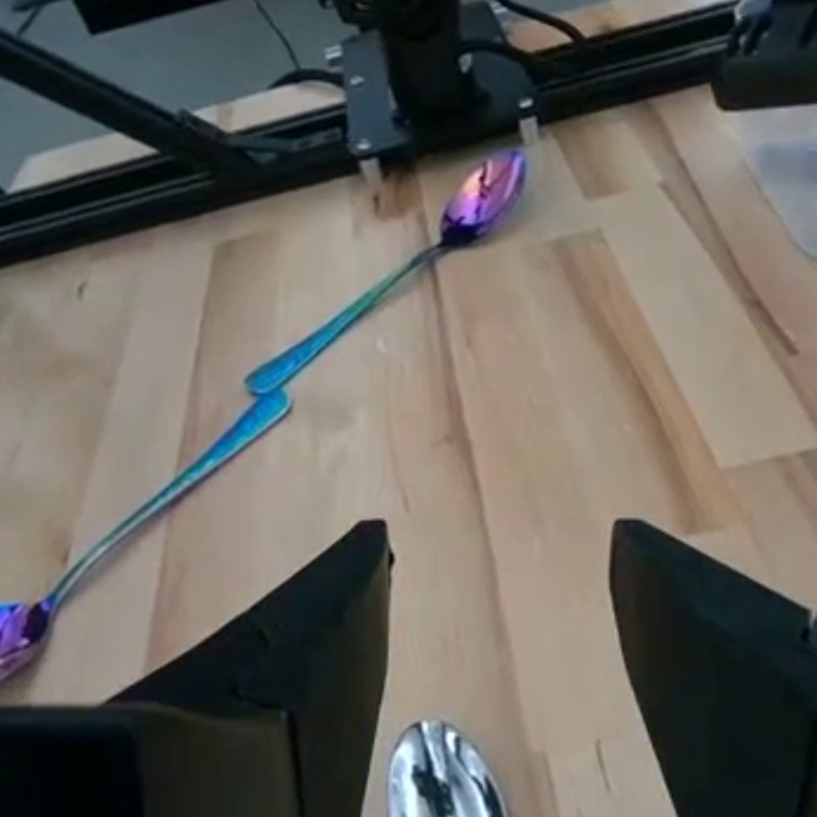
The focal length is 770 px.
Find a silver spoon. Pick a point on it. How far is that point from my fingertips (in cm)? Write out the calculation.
Where the fingertips would meet: at (514, 547), depth ≈ 10.9 cm
Silver spoon: at (434, 780), depth ≈ 22.6 cm
Forward = object depth − fingertip depth = 22.6 − 10.9 = 11.7 cm
Right of the fingertips ≈ -1.2 cm
Down from the fingertips ≈ 8.9 cm
Distance = √(forward² + right² + down²) = √(11.7² + (-1.2)² + 8.9²) = 14.7 cm
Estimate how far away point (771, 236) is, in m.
0.384
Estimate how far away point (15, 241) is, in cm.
52.4
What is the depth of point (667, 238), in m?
0.400
